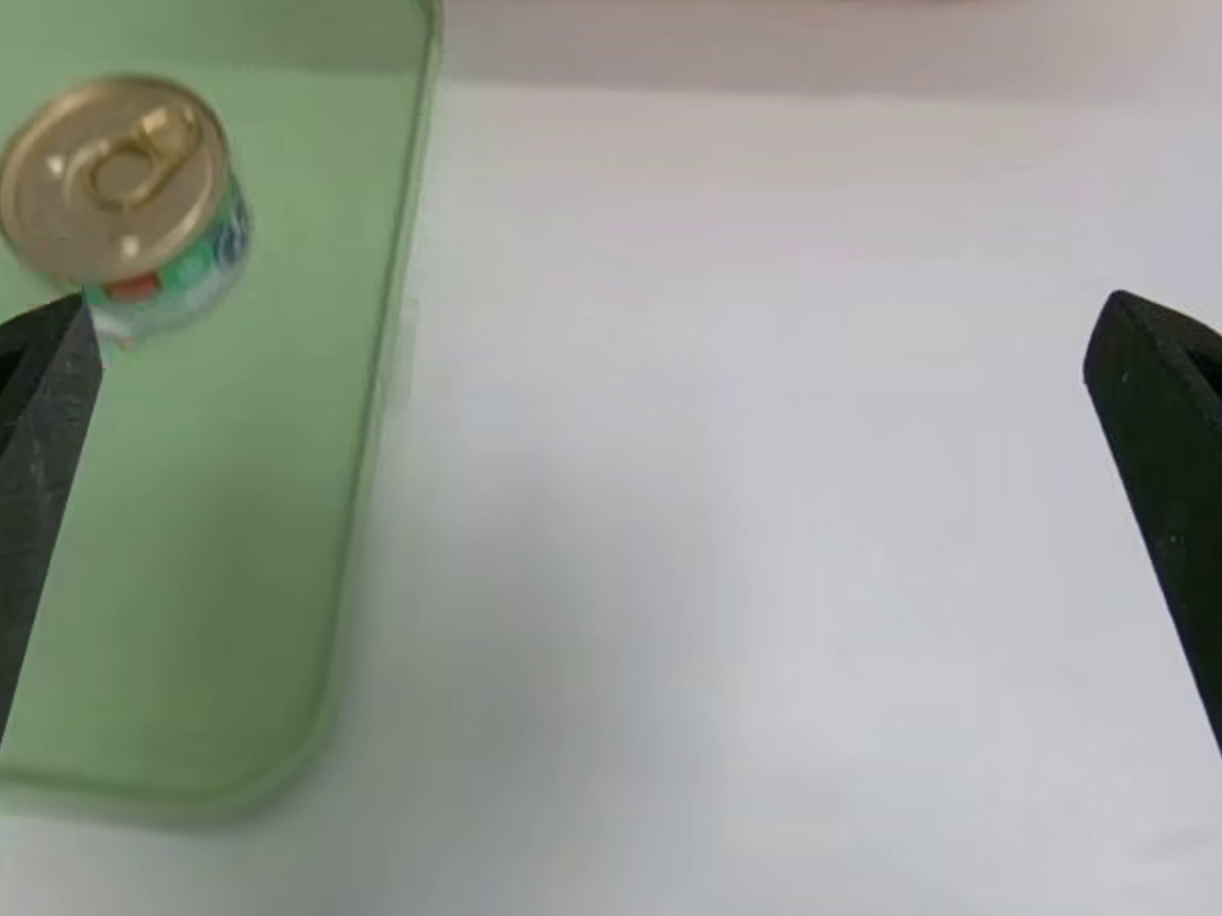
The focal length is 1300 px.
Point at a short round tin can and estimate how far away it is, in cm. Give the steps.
Location: (123, 217)
Endpoints: (39, 114), (229, 285)
Apparent span = √((229 - 39)² + (285 - 114)²) = 256 px
Actual span ≈ 7.1 cm
Distance from the camera = focal length × actual span / apparent span = 1300 × 7.1 / 256 = 36.1 cm
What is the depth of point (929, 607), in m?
0.319
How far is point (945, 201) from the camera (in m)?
0.367
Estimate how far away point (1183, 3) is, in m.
0.389
